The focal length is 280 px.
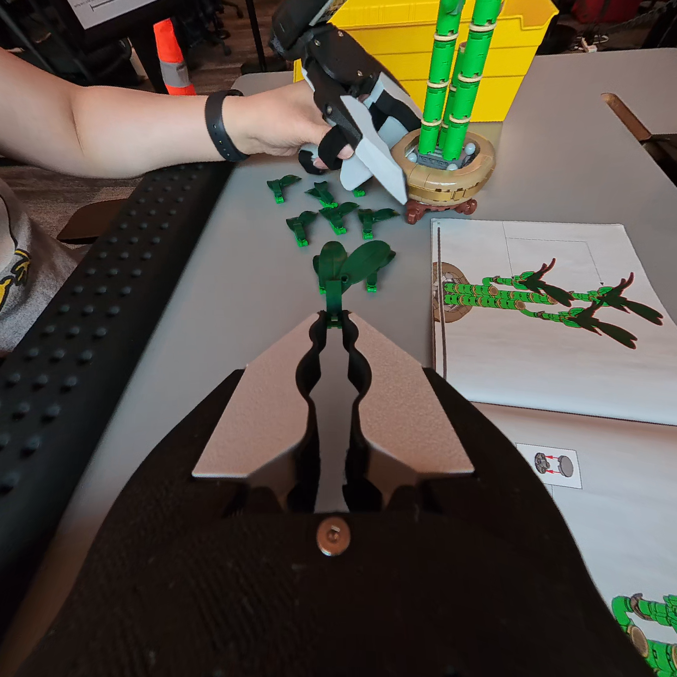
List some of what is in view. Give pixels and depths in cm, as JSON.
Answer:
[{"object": "yellow bin", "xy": [403, 44], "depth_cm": 32.7}, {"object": "black studded mat", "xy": [73, 329], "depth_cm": 23.2}, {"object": "open instruction booklet", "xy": [531, 311], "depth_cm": 23.0}, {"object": "pot", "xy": [443, 176], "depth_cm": 25.2}]

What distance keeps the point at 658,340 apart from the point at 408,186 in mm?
227

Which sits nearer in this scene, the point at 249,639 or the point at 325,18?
the point at 249,639

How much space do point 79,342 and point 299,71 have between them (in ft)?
1.300

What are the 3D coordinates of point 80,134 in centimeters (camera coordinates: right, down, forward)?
(-29.3, -23.2, 32.3)

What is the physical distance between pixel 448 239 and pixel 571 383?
16.3 centimetres

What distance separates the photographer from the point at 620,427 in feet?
0.591

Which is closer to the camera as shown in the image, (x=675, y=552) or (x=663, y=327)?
(x=675, y=552)

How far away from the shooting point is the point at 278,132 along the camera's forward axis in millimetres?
290

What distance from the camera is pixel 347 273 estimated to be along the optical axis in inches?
5.90

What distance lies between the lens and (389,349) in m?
0.105

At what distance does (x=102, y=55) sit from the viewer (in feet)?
5.423

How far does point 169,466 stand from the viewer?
0.065m

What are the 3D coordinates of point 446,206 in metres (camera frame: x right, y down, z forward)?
(0.104, -0.127, 0.274)

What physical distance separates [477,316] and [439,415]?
0.178m

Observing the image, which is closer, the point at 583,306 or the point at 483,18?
the point at 483,18

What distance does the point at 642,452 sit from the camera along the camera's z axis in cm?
16.8

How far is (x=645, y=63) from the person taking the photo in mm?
445
